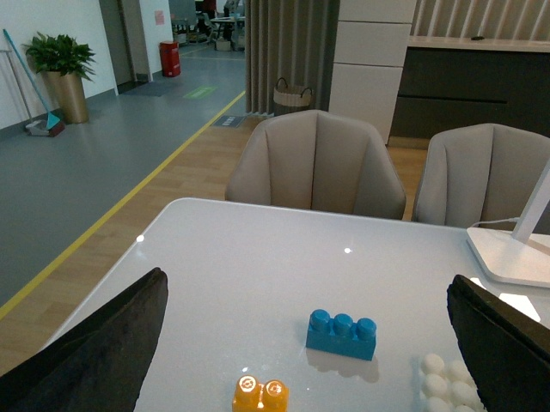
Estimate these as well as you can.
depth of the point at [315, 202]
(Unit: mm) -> 929mm.
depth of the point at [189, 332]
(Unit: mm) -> 524mm.
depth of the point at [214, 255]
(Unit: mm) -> 703mm.
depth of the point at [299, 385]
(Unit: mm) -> 451mm.
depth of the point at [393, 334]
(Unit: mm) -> 526mm.
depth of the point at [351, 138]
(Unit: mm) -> 852mm.
